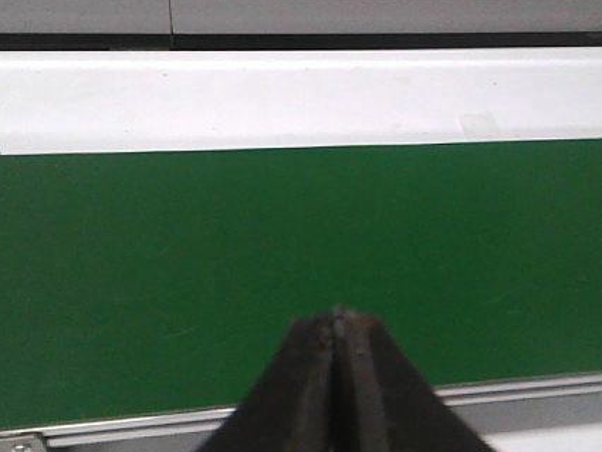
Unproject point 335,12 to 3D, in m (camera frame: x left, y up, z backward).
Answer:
(-0.027, 0.165, -0.534)

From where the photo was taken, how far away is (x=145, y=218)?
36.0 centimetres

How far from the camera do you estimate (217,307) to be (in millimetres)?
333

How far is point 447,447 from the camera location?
77mm

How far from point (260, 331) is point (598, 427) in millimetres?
206

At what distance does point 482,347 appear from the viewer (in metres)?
0.334

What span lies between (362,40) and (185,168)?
245 mm

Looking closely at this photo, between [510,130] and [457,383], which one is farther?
[510,130]

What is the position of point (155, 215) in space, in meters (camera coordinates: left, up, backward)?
(0.075, 0.006, -0.361)

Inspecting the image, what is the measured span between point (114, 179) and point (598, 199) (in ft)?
0.893

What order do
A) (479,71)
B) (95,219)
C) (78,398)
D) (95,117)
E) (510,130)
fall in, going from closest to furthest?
(78,398) → (95,219) → (95,117) → (510,130) → (479,71)

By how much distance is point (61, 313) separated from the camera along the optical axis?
0.324 metres

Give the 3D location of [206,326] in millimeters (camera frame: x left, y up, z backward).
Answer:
(44, -46, -327)

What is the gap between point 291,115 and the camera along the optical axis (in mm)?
506

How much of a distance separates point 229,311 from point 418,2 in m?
0.318

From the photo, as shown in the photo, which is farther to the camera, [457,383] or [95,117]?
[95,117]

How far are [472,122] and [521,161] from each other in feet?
0.378

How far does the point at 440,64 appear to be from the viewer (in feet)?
1.818

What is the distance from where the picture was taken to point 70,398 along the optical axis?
0.301 meters

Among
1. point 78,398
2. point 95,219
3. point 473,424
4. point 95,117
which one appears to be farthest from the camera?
point 95,117

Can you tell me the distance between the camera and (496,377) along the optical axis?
0.326 metres

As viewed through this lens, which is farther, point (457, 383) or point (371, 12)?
point (371, 12)

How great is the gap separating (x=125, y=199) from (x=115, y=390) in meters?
0.104
